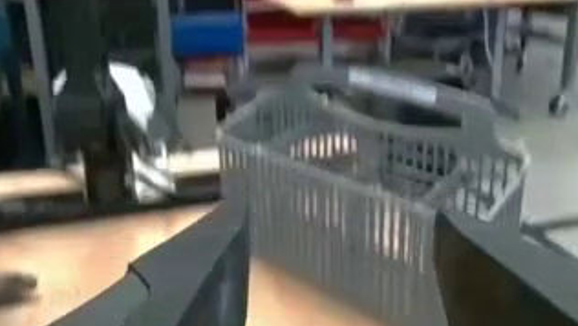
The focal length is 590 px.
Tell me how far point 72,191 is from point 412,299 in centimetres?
48.2

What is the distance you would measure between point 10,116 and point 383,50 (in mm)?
2515

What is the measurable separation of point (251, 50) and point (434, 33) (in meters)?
1.288

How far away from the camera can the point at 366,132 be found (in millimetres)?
603

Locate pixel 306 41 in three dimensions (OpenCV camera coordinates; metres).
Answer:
(0.126, -0.888, 4.269)

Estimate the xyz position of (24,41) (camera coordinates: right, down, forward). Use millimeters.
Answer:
(-1217, -561, 2683)

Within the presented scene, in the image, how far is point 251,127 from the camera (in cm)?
67.3

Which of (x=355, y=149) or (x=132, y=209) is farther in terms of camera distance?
(x=132, y=209)

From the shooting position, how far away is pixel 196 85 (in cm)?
379.3

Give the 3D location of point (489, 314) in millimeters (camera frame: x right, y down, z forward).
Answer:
(28, 21, 83)

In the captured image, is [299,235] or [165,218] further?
[165,218]

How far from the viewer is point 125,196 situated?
756 mm

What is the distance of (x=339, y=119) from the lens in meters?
0.623

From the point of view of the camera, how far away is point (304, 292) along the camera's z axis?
1.965ft

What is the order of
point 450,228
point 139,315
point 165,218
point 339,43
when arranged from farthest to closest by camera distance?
point 339,43 → point 165,218 → point 450,228 → point 139,315

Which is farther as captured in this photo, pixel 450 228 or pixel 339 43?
pixel 339 43

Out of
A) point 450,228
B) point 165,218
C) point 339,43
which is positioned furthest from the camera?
point 339,43

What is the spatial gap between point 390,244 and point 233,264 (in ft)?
1.415

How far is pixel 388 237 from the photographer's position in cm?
51.0

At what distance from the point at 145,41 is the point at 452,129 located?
10.226 feet

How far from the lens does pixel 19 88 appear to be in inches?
107.95

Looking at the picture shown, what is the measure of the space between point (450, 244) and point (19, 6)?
9.525 ft

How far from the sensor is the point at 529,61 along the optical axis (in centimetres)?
484.3
